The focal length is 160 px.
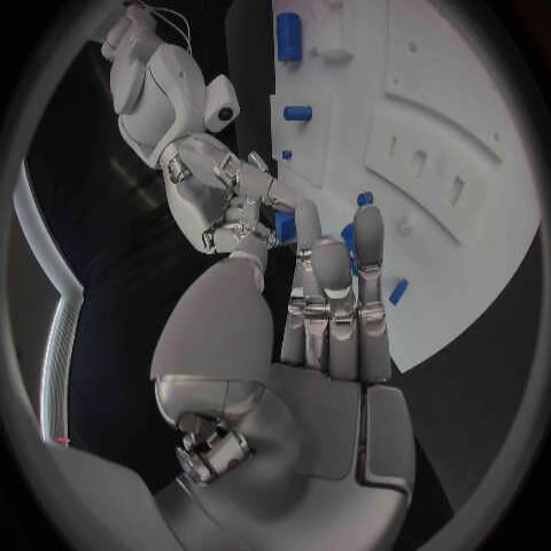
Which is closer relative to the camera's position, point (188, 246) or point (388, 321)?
point (388, 321)

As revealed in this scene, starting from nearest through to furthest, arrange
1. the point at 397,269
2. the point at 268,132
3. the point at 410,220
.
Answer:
the point at 410,220 → the point at 397,269 → the point at 268,132

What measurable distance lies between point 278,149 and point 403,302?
29.5cm

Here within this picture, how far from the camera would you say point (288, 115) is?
0.505 feet

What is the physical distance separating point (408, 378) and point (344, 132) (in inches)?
11.50

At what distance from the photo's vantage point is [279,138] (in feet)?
0.819

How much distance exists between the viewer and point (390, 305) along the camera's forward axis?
6.99 inches

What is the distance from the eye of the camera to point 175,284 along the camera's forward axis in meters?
0.881

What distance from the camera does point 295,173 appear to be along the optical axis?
0.270 metres

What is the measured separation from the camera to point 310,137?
0.610ft

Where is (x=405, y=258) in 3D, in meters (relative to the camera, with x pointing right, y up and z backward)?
(0.140, 0.015, -0.138)

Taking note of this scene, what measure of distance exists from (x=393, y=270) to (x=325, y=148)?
15.4cm

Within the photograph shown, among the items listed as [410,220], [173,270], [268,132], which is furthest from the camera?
[173,270]

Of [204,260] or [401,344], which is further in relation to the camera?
[204,260]

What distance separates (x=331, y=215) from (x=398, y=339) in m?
0.180

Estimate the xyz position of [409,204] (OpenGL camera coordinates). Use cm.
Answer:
(12.7, 5.5, -11.5)

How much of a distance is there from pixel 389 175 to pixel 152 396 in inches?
37.49

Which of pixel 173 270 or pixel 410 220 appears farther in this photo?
pixel 173 270

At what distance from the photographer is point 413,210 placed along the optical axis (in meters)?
0.113

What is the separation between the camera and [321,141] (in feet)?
0.568

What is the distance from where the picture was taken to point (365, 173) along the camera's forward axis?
148mm

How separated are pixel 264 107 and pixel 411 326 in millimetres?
425

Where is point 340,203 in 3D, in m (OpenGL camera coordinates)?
(0.087, 0.082, -0.204)
